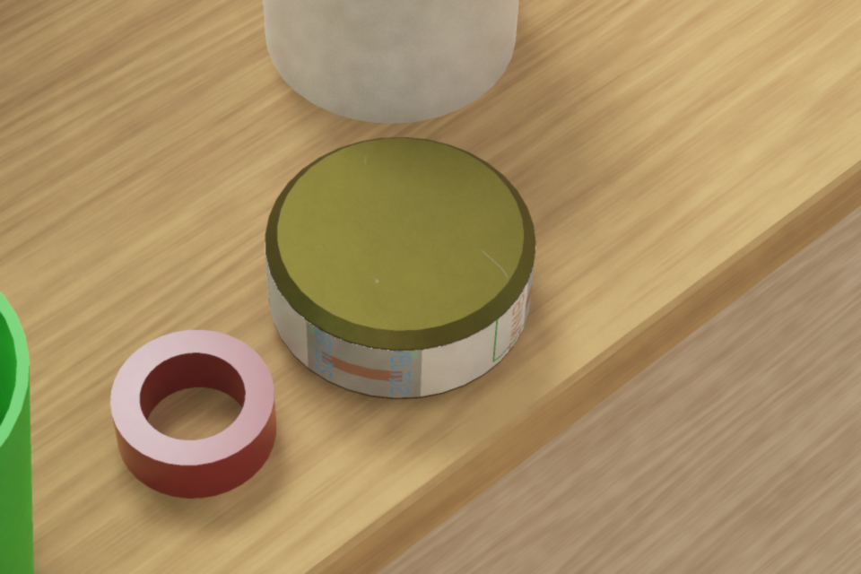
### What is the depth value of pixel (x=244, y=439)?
Roughly 585mm

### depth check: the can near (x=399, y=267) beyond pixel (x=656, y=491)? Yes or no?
No

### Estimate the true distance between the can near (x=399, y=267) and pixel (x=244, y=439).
Roughly 72mm

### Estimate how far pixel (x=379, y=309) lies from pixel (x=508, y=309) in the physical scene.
Roughly 40mm

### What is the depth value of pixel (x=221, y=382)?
Roughly 614mm

